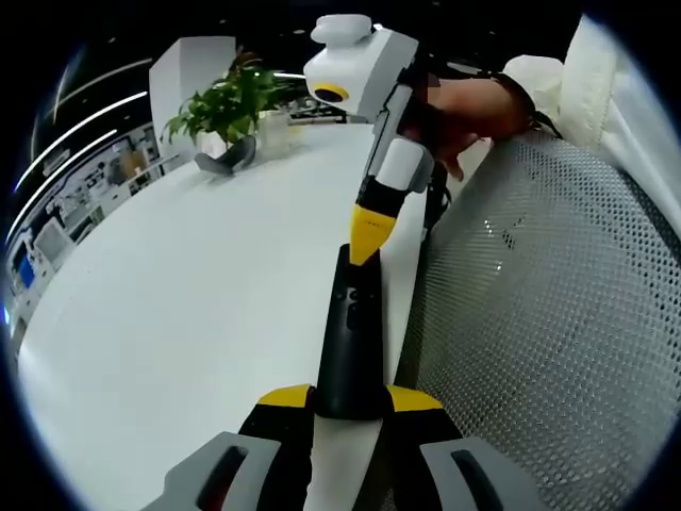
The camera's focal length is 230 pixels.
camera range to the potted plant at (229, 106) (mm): 400
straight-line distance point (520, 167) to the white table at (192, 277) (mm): 317
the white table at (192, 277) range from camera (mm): 199
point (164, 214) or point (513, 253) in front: point (513, 253)
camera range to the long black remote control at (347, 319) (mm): 143
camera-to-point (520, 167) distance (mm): 114
